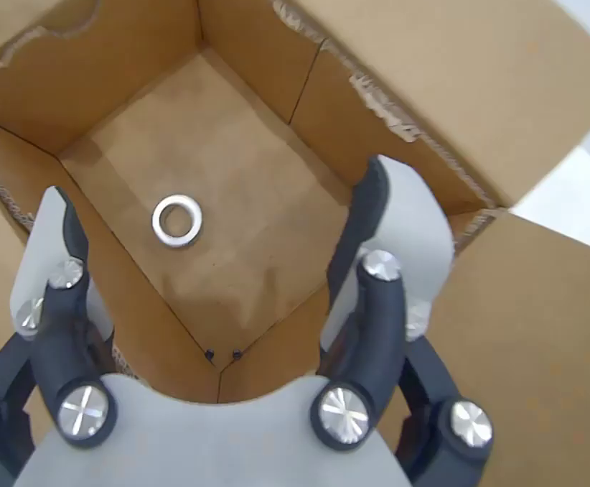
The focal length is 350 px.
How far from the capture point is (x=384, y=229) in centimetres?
8.8

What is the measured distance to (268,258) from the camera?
1.156 ft

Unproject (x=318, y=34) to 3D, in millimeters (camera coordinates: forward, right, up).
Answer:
(214, 17, 139)

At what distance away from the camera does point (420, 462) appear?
80 mm

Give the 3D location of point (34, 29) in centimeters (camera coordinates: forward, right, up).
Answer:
(18.8, -18.4, 14.9)

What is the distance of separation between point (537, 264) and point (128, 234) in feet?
1.065

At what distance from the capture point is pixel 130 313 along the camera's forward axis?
24.7cm

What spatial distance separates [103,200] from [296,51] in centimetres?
24.3

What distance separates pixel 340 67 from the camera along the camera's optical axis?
0.221 metres

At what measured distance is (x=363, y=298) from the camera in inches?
3.24

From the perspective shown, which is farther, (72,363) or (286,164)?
(286,164)

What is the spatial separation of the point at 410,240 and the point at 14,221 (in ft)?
0.723

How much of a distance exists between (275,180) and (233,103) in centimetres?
9.8

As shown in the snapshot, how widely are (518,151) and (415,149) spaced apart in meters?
0.057

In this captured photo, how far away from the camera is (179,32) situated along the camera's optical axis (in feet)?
0.992

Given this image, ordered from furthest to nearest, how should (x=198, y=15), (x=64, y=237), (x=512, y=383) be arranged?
(x=198, y=15)
(x=512, y=383)
(x=64, y=237)

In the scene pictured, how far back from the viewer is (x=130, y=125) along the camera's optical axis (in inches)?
13.10

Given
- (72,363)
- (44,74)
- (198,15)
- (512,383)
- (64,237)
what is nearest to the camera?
(72,363)

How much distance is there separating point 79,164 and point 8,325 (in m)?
0.213

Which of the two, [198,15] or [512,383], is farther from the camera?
[198,15]

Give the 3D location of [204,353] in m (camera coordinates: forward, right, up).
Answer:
(0.340, -0.089, -0.105)

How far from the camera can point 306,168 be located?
36.0cm
